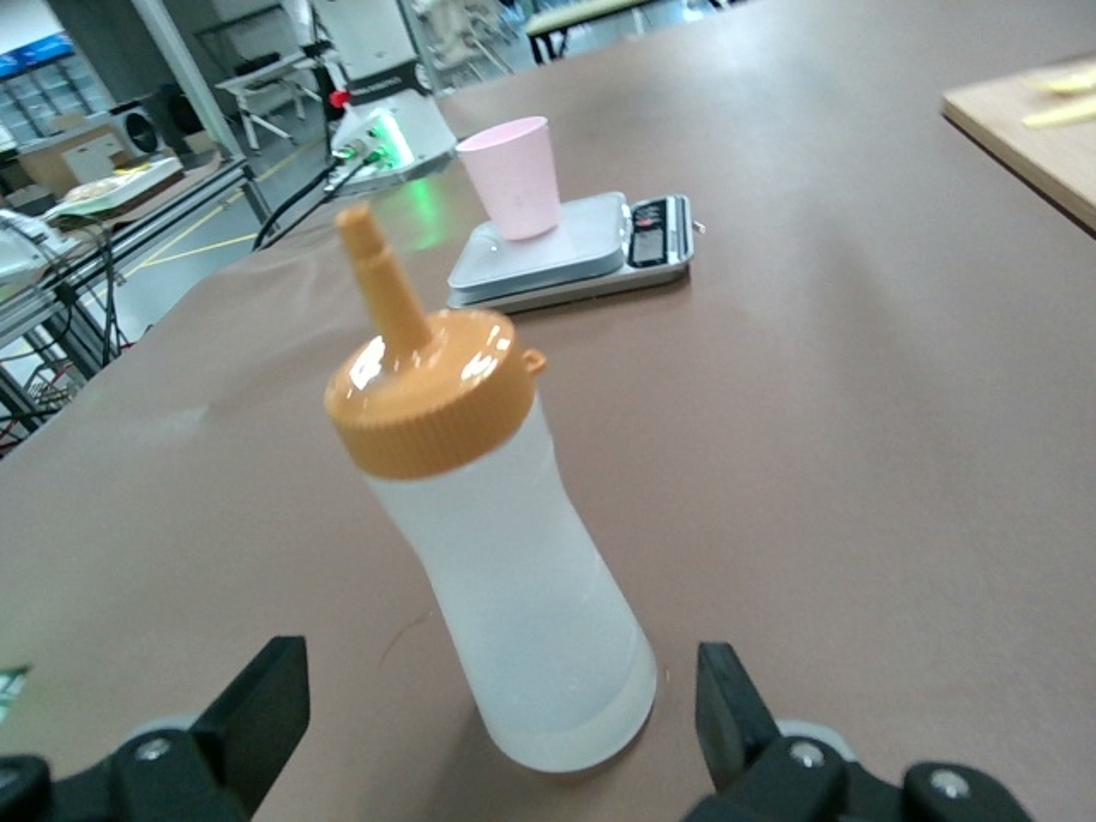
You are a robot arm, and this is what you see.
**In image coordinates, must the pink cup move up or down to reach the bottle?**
Down.

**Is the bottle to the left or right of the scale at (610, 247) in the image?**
Left.

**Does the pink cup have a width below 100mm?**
Yes.

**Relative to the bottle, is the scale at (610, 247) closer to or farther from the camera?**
Farther.

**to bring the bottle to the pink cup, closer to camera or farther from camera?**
Farther.

